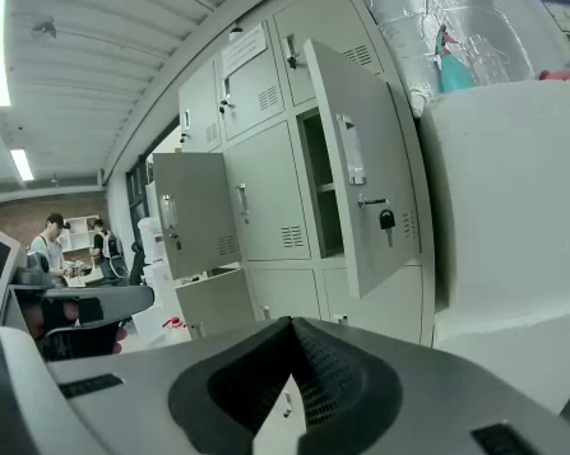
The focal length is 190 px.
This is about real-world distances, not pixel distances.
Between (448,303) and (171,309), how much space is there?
7.271 ft

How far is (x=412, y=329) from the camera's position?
432mm

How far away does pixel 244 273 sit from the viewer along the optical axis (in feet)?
2.409

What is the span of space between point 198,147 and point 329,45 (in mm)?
649

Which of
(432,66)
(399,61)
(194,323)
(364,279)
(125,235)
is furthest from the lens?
(125,235)

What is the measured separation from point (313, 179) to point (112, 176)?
4912 millimetres

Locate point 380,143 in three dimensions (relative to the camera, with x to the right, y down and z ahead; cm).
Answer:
(18.0, -15.8, 32.2)

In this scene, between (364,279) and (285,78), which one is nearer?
(364,279)

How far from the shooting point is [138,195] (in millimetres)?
3316

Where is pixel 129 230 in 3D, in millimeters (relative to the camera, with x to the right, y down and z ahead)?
(-3351, 69, 3533)

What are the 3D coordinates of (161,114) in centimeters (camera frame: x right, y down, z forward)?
(-167.4, -151.6, 212.2)

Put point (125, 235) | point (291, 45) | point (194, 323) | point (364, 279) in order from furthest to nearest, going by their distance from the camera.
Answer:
1. point (125, 235)
2. point (194, 323)
3. point (291, 45)
4. point (364, 279)

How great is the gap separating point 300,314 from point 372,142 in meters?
0.554

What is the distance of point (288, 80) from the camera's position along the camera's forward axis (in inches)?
20.18

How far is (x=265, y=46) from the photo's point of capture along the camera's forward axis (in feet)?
1.733

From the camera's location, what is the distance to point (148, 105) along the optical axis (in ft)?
6.338

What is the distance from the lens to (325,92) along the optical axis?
24.5 centimetres

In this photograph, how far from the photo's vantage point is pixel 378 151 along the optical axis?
1.035 feet

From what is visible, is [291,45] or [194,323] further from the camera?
[194,323]

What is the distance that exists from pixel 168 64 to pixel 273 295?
2.504 meters

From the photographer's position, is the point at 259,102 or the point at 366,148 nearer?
the point at 366,148

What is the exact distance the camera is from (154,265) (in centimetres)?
176.0

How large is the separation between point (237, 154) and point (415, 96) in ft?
1.966
